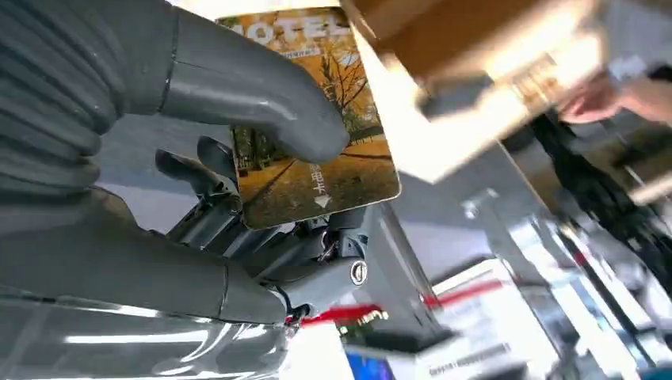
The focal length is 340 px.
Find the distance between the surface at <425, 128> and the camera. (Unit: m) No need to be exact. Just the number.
0.46

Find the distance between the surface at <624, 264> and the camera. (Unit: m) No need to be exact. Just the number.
1.44

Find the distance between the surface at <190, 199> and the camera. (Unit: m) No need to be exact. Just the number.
1.77

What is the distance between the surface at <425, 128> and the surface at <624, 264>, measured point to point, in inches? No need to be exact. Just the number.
60

